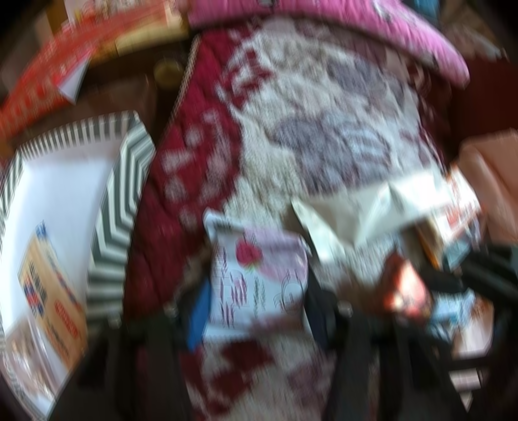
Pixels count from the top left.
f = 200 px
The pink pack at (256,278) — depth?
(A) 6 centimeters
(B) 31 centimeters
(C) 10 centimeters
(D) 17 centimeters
C

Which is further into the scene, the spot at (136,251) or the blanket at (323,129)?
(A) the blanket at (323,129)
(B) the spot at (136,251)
A

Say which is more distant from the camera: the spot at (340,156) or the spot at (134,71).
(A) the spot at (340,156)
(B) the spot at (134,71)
B

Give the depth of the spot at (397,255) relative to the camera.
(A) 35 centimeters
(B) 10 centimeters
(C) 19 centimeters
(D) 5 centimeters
B

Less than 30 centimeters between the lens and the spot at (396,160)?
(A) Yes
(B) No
A

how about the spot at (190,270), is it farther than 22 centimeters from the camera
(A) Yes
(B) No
B

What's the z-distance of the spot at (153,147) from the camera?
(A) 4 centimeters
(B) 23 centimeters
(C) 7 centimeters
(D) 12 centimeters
D

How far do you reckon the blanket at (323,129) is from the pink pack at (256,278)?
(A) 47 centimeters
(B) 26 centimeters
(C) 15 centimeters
C

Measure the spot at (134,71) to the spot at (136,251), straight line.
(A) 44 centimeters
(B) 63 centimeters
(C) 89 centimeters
A

